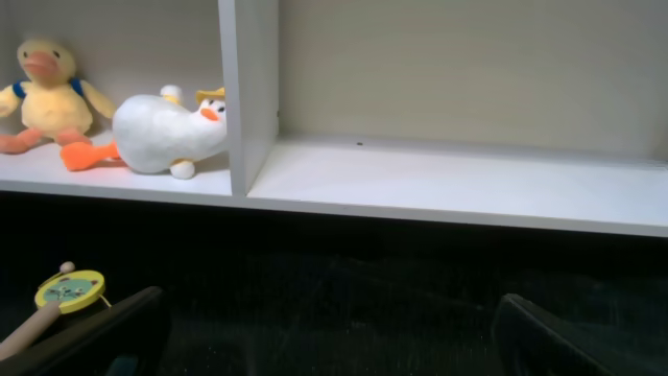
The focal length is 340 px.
nearest to cam (the spot at x=523, y=153|the spot at x=74, y=122) ... The spot at x=74, y=122.
distance from camera to the spot at x=45, y=95 ... 37.5cm.
est. distance the spot at x=577, y=243 to the spot at x=91, y=99 ... 62.6cm.
